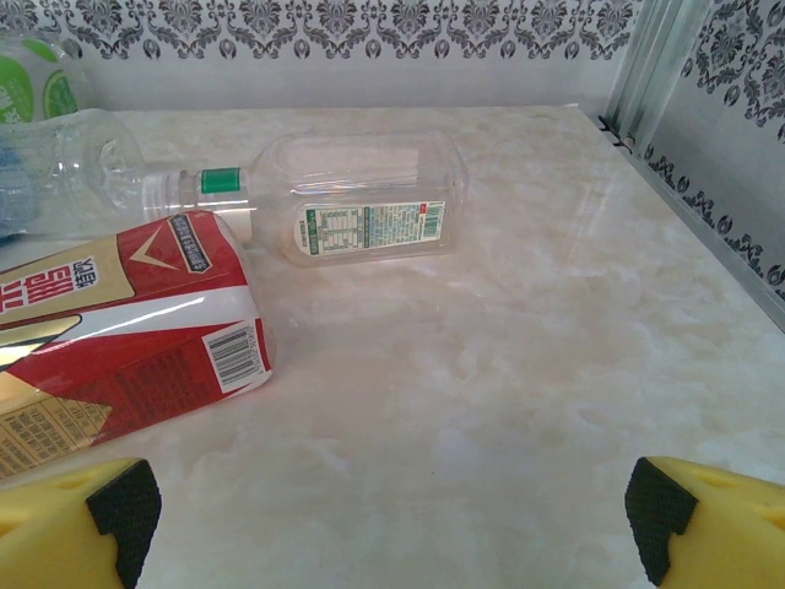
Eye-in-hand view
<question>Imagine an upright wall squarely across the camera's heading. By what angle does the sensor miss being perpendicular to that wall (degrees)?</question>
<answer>~46 degrees</answer>
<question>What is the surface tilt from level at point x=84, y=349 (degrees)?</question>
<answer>~63 degrees</answer>
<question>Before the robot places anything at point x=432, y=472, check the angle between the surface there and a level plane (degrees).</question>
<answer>~0 degrees</answer>
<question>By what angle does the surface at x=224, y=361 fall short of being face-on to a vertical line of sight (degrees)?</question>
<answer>~88 degrees</answer>
